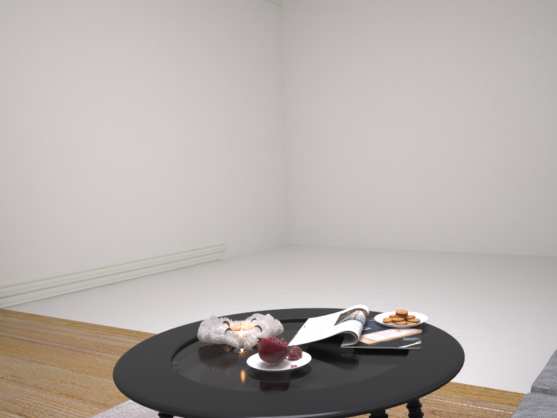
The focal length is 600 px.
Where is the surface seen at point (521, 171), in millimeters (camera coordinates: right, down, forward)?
(2409, -373, 5810)

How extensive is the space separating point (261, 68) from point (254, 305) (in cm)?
358

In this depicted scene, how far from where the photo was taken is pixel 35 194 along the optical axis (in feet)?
15.5

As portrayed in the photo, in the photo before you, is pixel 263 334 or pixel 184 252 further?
pixel 184 252

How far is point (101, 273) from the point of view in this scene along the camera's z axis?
17.0 feet

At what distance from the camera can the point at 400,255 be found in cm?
618

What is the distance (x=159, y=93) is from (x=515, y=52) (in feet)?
11.4

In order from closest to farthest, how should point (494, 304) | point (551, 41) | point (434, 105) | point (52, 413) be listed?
point (52, 413)
point (494, 304)
point (551, 41)
point (434, 105)

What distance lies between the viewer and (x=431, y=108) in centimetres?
630

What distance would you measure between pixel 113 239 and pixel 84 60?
1516 mm

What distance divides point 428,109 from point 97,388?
4683 mm

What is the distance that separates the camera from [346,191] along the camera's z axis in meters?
6.98

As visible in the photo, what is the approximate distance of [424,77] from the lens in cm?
632

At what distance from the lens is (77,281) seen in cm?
500

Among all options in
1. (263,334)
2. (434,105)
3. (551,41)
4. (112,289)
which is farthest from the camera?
(434,105)

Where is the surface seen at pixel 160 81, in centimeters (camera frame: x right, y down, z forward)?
(-111, -120, 573)

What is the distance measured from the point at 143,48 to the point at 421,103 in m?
2.89

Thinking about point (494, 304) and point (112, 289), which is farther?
point (112, 289)

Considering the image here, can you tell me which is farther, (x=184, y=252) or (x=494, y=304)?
(x=184, y=252)

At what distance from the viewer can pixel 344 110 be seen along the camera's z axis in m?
6.91

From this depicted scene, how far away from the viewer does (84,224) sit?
508cm

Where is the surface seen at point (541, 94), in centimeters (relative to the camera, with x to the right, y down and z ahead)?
(254, -111, 564)

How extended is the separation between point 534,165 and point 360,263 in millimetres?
1962
